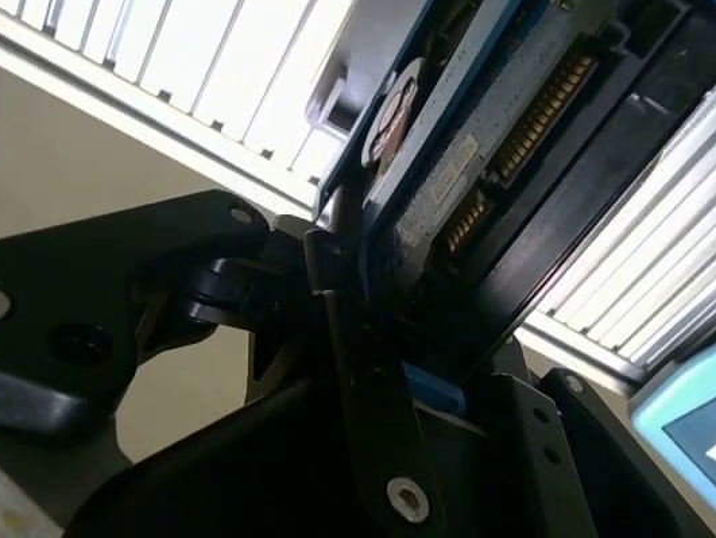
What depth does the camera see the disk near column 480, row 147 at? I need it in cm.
~11.3 cm
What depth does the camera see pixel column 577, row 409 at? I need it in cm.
~11.3 cm
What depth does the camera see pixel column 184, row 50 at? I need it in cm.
~36.1 cm
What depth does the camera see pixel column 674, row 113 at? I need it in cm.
~8.7 cm
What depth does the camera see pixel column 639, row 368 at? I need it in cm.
~49.0 cm
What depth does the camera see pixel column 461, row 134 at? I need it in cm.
~12.2 cm
